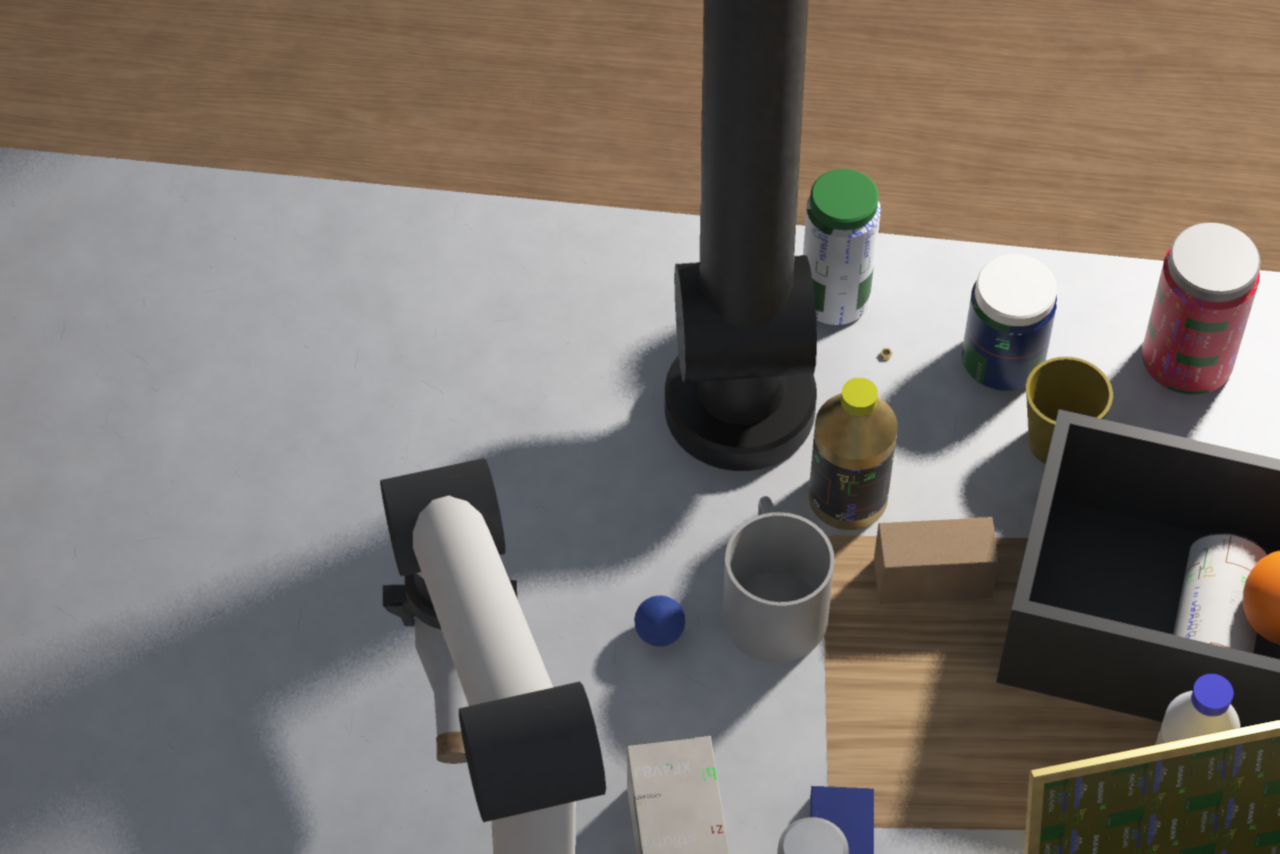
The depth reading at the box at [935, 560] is 2.37 m.
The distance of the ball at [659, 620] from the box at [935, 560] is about 0.23 m.
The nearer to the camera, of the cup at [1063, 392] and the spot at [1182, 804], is the spot at [1182, 804].
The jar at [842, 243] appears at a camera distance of 2.47 m.
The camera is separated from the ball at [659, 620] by 2.36 m.
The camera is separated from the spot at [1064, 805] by 2.13 m.
